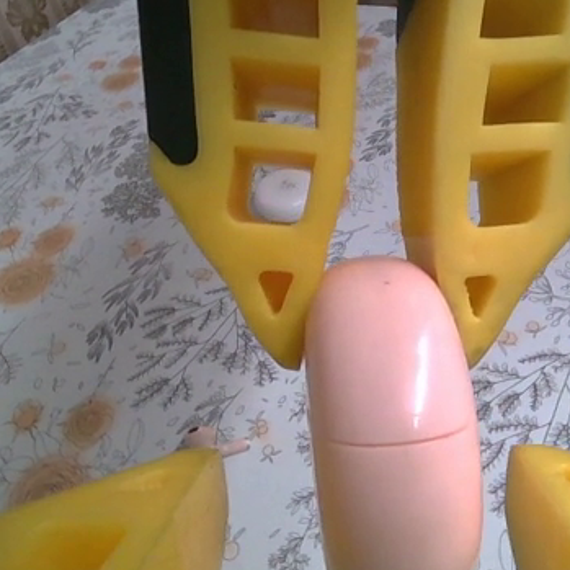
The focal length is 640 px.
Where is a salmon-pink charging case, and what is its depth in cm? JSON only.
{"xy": [399, 477], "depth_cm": 7.0}
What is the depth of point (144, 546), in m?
0.065
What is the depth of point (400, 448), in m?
0.071
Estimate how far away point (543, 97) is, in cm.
8.5
